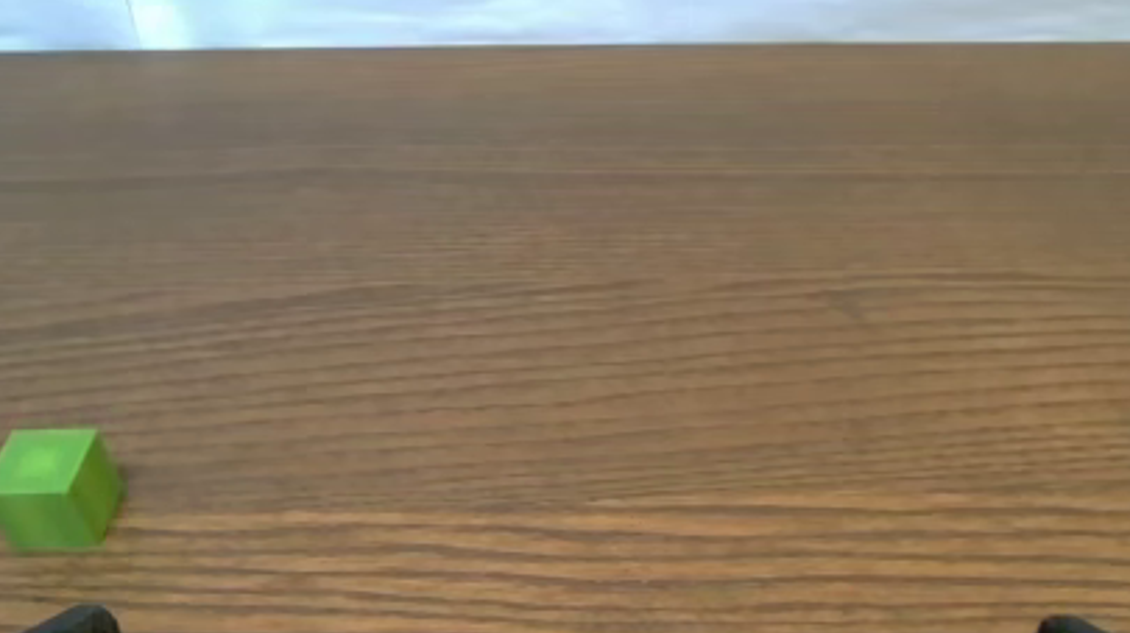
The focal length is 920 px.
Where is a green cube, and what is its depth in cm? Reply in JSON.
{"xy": [48, 486], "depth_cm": 26.7}
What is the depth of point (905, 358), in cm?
34.9
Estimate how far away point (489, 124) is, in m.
0.497
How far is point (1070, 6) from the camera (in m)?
0.585
